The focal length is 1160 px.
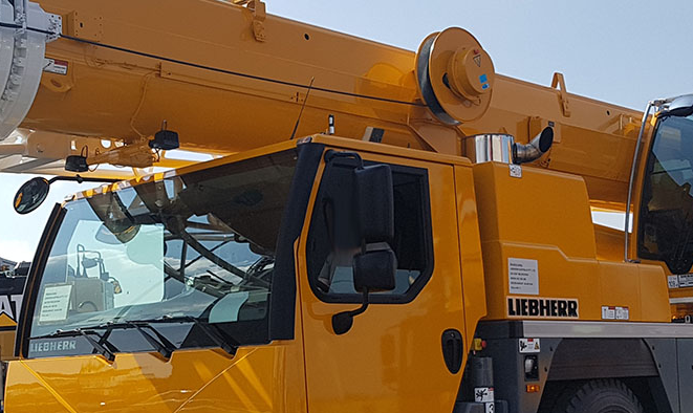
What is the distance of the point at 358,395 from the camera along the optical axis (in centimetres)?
550

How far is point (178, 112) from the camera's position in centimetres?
652

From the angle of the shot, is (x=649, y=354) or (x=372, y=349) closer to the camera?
(x=372, y=349)

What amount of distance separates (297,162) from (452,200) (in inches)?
42.2

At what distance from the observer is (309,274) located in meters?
5.44

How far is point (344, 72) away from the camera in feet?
23.6

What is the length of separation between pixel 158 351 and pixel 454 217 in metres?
1.76

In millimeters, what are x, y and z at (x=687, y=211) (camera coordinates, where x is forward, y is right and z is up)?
(8952, 2623, -38)

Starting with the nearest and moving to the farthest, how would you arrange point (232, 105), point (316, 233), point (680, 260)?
point (316, 233) → point (232, 105) → point (680, 260)

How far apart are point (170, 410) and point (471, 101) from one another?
10.1 ft

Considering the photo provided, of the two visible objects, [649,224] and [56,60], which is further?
[649,224]

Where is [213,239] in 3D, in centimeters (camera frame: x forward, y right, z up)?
(590, -68, -17)

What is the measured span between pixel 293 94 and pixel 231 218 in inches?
51.5

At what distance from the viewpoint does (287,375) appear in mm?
5184

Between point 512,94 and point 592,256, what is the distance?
4.68ft

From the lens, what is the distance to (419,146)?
294 inches

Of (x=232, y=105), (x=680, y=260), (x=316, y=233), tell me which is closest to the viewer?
(x=316, y=233)

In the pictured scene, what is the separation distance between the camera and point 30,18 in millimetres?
5772

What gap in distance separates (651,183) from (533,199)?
107 inches

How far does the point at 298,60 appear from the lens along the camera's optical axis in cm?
700

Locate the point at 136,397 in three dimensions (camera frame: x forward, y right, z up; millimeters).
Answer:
(5754, -1049, -957)

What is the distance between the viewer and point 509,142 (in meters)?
7.07
